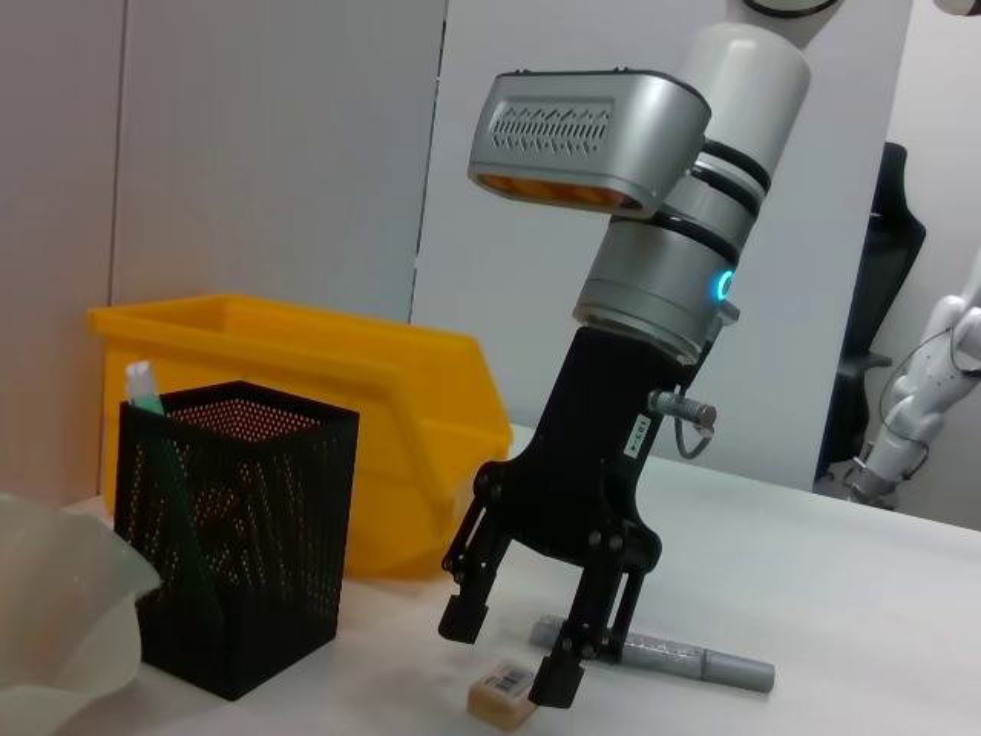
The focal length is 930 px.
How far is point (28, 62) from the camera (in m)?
0.470
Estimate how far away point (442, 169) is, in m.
0.901
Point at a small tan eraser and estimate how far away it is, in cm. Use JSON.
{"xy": [501, 695], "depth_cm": 38.7}
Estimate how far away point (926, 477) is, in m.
2.599
